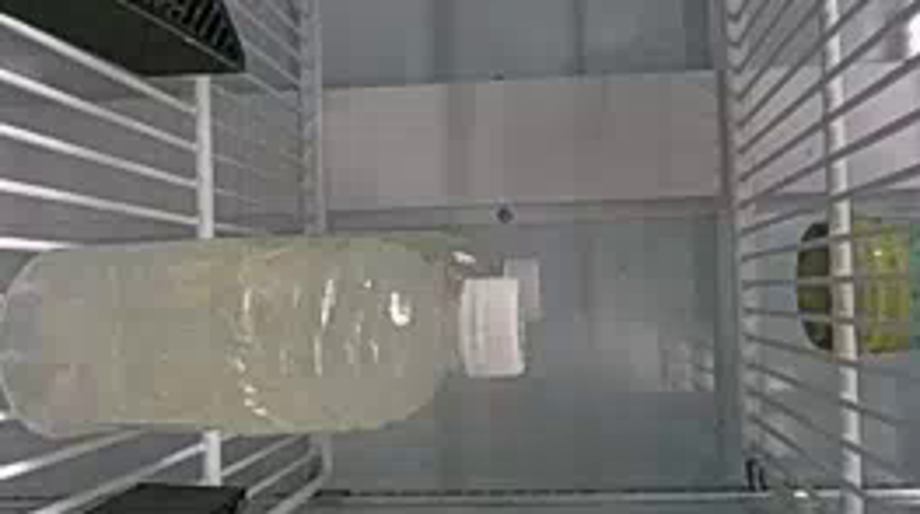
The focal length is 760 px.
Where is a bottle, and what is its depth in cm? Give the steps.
Position in the image: (239, 337)
Opposite edges: (255, 239), (263, 431)
Size in pixels = sqrt((263 - 255)^2 + (431 - 239)^2) = 192 px
Physical size: about 5.8 cm
Depth = focal length * physical size / size in pixels = 760 * 5.8 / 192 = 23.0 cm
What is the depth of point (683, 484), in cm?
49.7
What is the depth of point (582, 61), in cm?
52.7
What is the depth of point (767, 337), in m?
0.485
